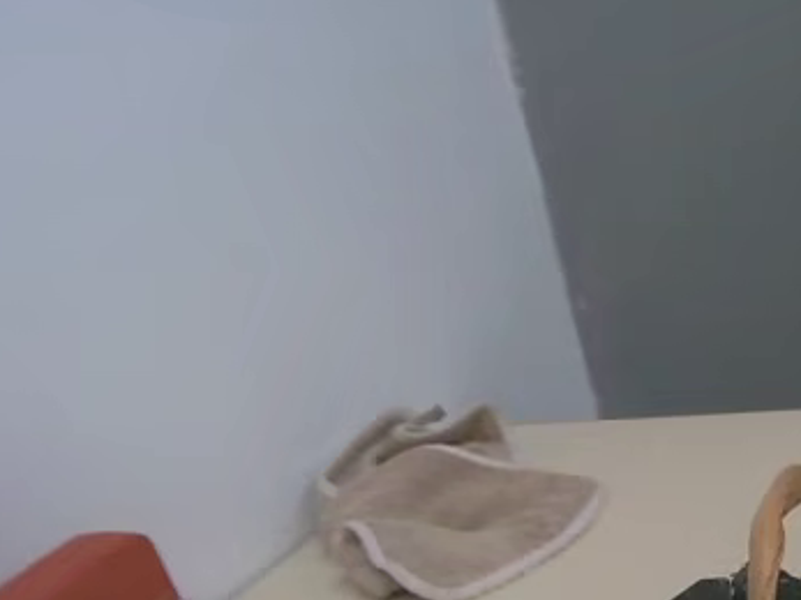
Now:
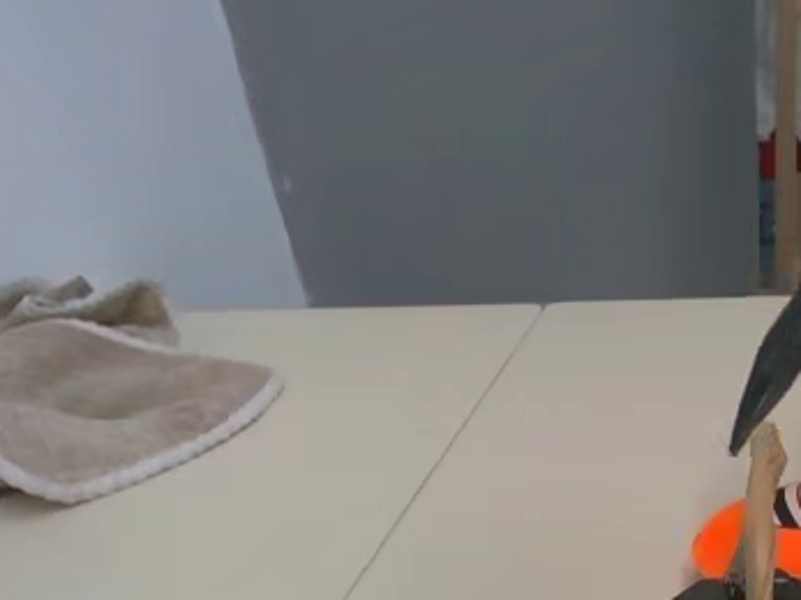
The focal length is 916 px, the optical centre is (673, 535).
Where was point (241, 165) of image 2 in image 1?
[549, 291]
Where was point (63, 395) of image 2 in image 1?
[434, 510]
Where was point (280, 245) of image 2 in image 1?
[579, 357]
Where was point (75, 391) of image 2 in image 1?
[443, 506]
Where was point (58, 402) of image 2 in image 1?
[431, 516]
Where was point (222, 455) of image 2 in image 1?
[564, 562]
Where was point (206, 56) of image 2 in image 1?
[525, 203]
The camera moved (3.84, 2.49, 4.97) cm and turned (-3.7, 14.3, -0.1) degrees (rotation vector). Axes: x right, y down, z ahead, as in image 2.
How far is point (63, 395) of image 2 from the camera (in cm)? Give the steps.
Same point in image 1: (434, 510)
Lens distortion: too large to triangulate
Estimated depth ≈ 54.0 cm
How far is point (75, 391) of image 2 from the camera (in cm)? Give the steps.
Same point in image 1: (443, 506)
Lens distortion: too large to triangulate
Estimated depth ≈ 54.5 cm
